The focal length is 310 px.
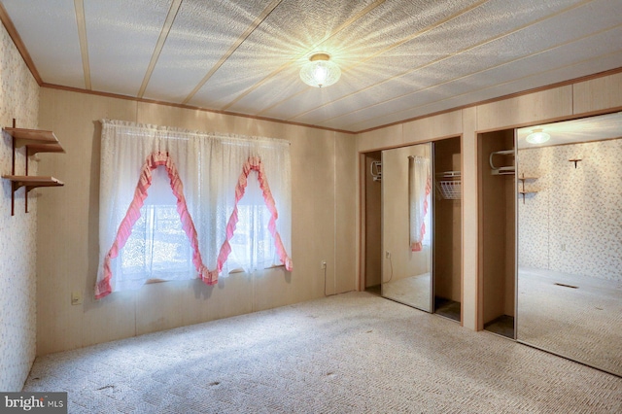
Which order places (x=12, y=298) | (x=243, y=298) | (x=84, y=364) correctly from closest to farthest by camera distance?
(x=12, y=298) → (x=84, y=364) → (x=243, y=298)

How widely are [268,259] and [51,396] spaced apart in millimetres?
2187

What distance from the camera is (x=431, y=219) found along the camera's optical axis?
367 cm

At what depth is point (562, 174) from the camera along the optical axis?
112 inches

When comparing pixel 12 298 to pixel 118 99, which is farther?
pixel 118 99

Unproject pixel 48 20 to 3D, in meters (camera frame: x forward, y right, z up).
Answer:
(1.73, -1.47, 1.04)

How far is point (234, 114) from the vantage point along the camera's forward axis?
3580 mm

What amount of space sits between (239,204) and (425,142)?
7.59 feet

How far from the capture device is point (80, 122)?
2.80 meters

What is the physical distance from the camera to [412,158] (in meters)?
3.88

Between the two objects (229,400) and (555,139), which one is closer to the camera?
(229,400)

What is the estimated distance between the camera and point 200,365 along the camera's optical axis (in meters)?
2.49

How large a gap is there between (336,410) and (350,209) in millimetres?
2963

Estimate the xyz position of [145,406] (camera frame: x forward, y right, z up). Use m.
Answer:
(1.99, -1.07, -1.28)

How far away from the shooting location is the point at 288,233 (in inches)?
153

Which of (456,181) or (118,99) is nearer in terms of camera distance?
(118,99)

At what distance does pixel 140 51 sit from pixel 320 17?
1.25 m

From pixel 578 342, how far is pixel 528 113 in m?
2.09

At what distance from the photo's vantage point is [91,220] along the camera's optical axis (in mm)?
2846

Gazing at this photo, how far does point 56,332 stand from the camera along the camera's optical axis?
8.82 ft

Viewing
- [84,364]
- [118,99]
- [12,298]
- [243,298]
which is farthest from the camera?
[243,298]

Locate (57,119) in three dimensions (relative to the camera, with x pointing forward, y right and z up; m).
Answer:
(2.71, -2.21, 0.77)

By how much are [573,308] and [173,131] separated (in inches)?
167
